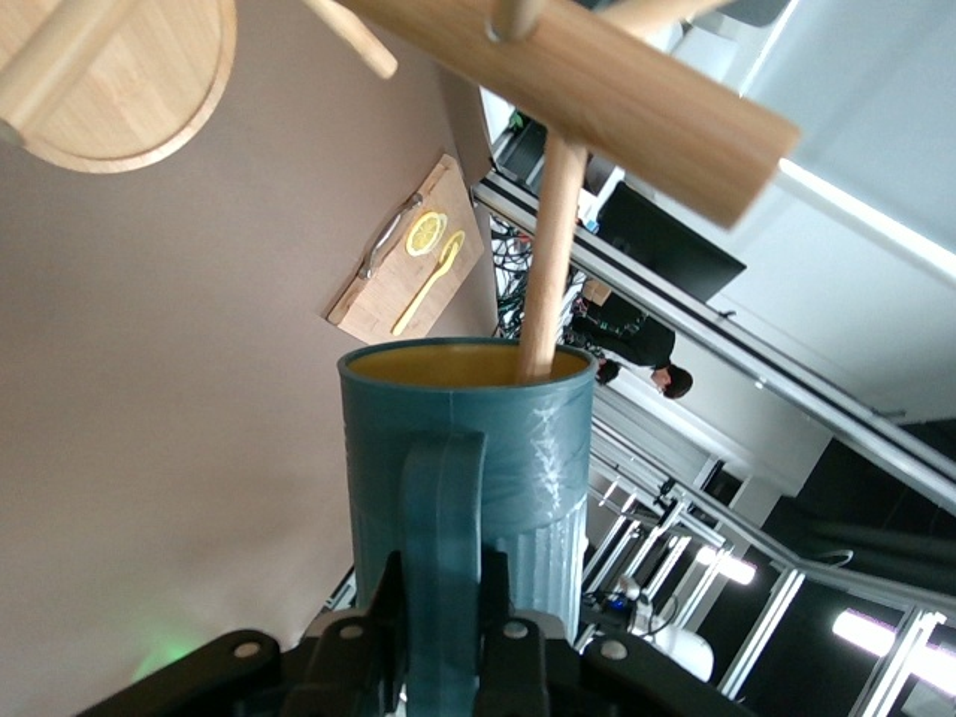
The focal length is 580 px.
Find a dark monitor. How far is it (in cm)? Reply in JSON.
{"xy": [635, 224], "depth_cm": 125.6}
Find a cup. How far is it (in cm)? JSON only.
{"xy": [469, 459], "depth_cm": 13.7}
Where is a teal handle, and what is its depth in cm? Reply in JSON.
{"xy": [442, 469], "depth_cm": 13.5}
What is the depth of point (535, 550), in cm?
15.5
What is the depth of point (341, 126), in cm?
47.2
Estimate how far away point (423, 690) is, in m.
0.14
